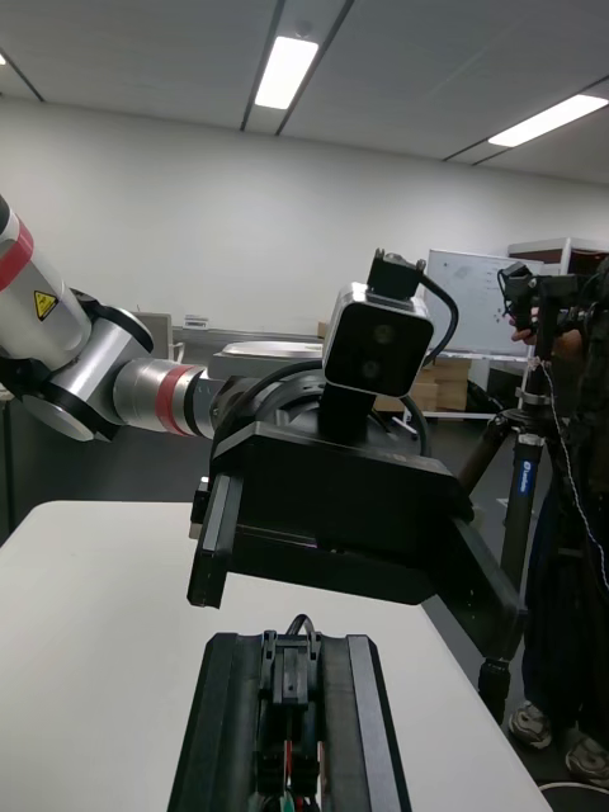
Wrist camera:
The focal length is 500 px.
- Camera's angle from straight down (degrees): 77
